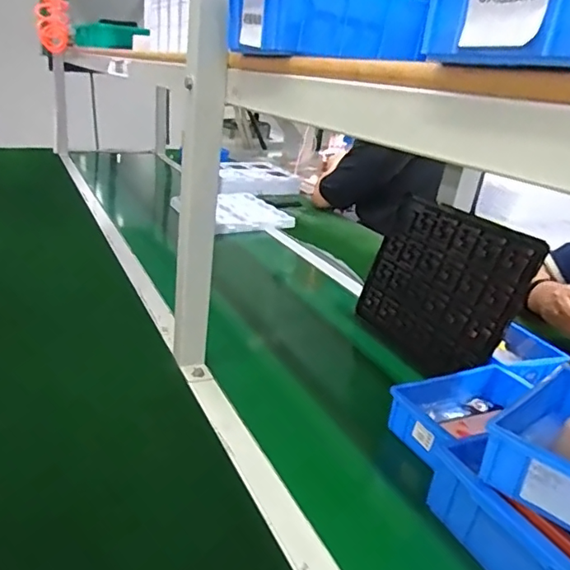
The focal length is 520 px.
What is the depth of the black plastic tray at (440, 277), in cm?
85.7
